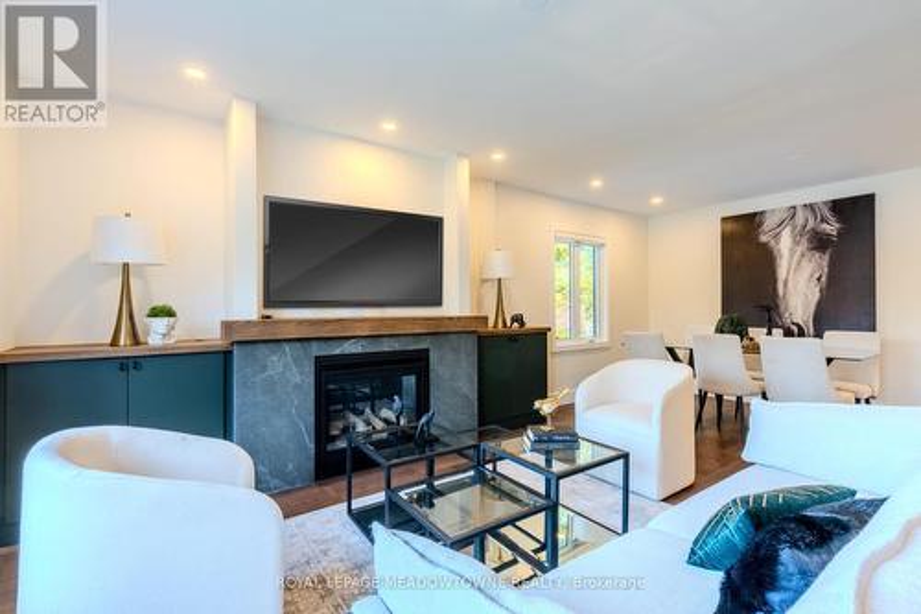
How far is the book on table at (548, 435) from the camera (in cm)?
221.7
